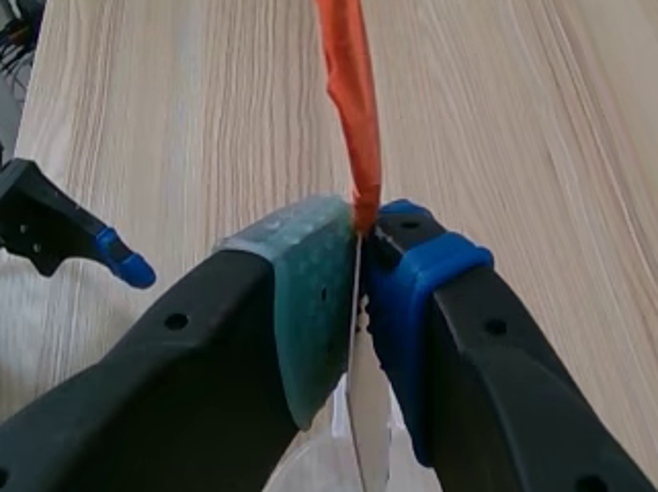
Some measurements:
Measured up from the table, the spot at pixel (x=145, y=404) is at 319 millimeters.
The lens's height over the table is 389 millimeters.
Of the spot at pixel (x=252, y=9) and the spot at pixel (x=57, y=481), the spot at pixel (x=252, y=9) is lower.
